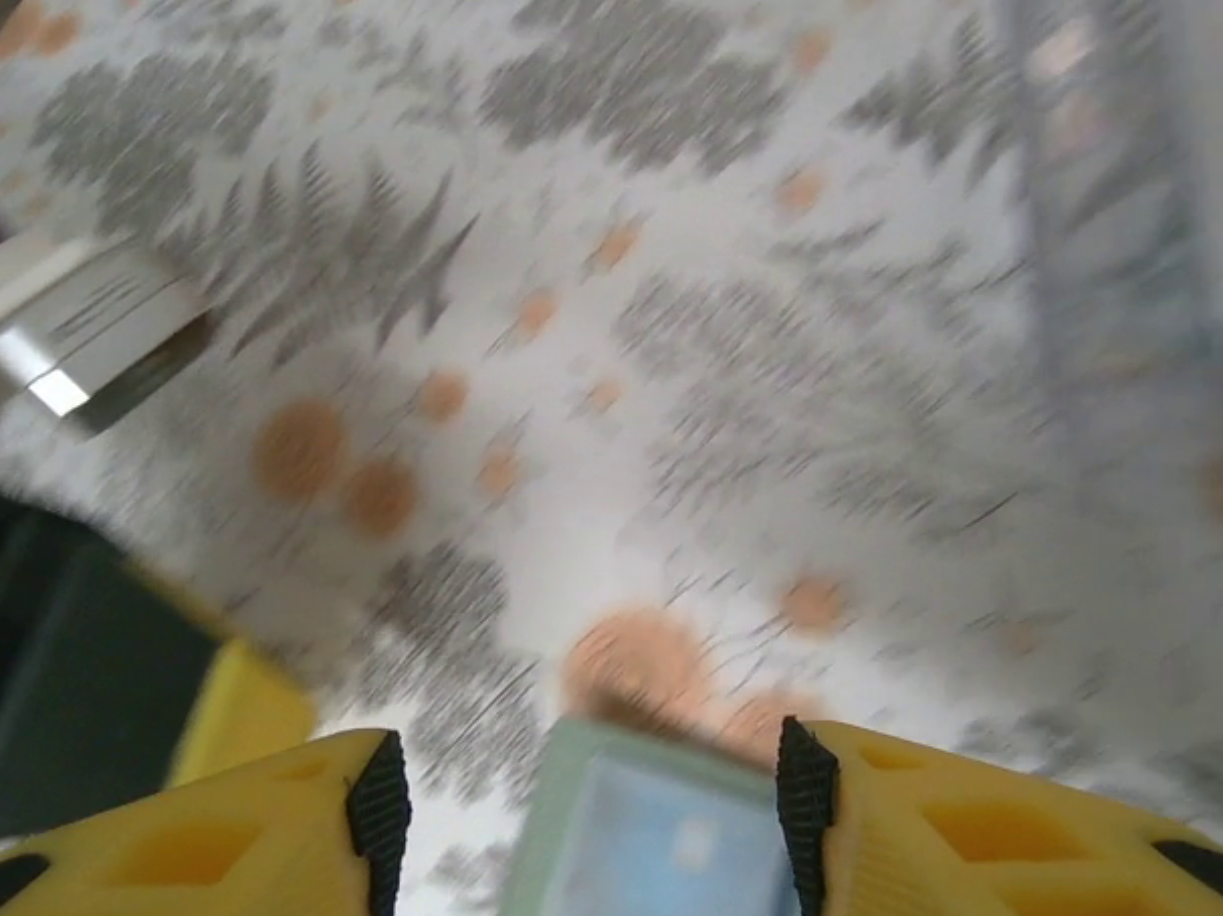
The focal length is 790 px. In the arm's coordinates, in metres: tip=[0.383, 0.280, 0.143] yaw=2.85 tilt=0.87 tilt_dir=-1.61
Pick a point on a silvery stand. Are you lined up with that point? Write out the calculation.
Silvery stand: pixel (83, 346)
Where the gripper would land if it went straight down: (729, 774)
Error right in the picture ≈ -0.120 m
Error up in the picture ≈ 0.089 m
Picture right, in the arm's axes = (cos(yaw), sin(yaw)) = (cos(2.85), sin(2.85)) = (-0.958, 0.287)
Picture up, in the arm's axes = (-sin(yaw), cos(yaw)) = (-0.287, -0.958)
Move = error right × picture right + error up × picture up = -0.120 × (-0.958, 0.287) + 0.089 × (-0.287, -0.958) = (0.089, -0.120) m
Target = tip + move = (0.383, 0.280) + (0.089, -0.120) = (0.472, 0.160) m
Distance to move = √(0.089² + (-0.120)²) = 0.149 m
Lined up (within 0.02 m)? 0.149 ≥ 0.02, so no
